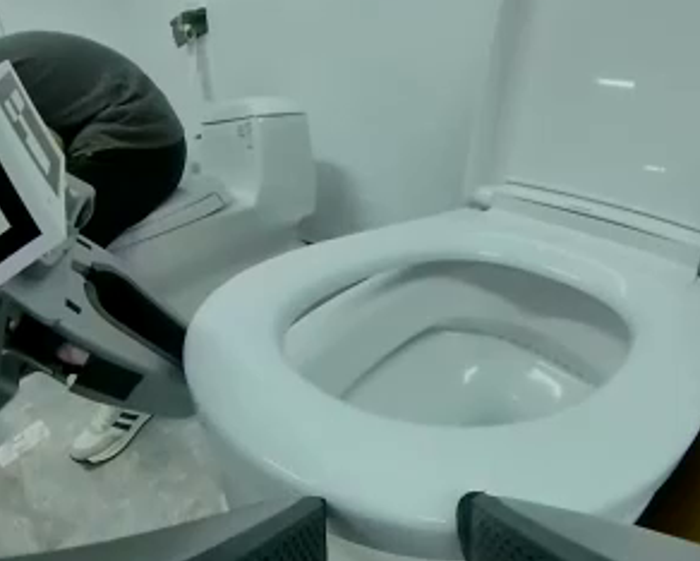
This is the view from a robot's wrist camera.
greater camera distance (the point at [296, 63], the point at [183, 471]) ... the point at [296, 63]
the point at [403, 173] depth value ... 1017 mm
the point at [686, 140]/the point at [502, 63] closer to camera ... the point at [686, 140]
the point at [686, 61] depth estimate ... 295 mm
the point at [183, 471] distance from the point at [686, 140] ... 1004 mm
